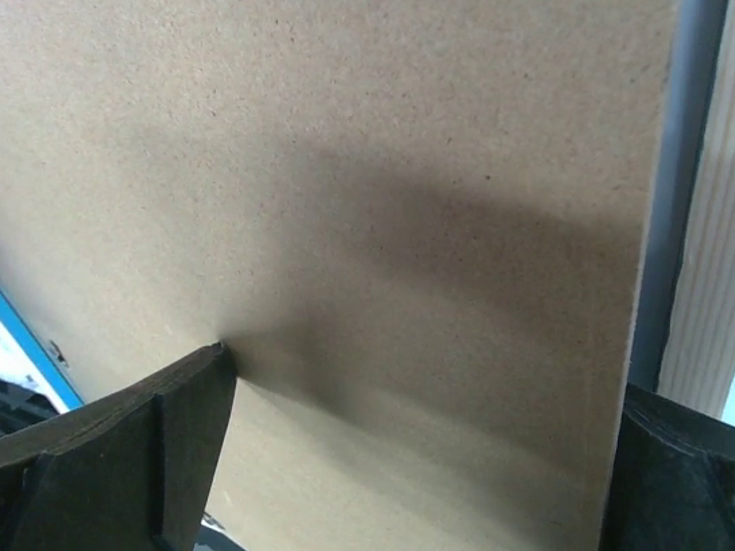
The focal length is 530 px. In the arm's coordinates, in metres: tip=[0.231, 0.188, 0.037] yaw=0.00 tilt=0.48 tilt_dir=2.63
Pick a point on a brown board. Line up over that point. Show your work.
Brown board: at (364, 174)
Spot straight below the gripper: (383, 358)
Error right in the picture ≈ 0.011 m (measured parallel to the ground, though from here the point appears left of the landing spot)
Error up in the picture ≈ 0.068 m
Picture right, in the arm's axes = (cos(yaw), sin(yaw)) = (cos(0.00), sin(0.00)) = (1.000, 0.000)
Picture up, in the arm's axes = (-sin(yaw), cos(yaw)) = (0.000, 1.000)
Move = error right * picture right + error up * picture up = 0.011 * (1.000, 0.000) + 0.068 * (0.000, 1.000) = (0.011, 0.068) m
Target = tip + move = (0.231, 0.188) + (0.011, 0.068) = (0.242, 0.256) m
Length of the move = sqrt(0.011^2 + 0.068^2) = 0.069 m
Lined up to begin with (within 0.02 m)? 0.069 >= 0.02, so no
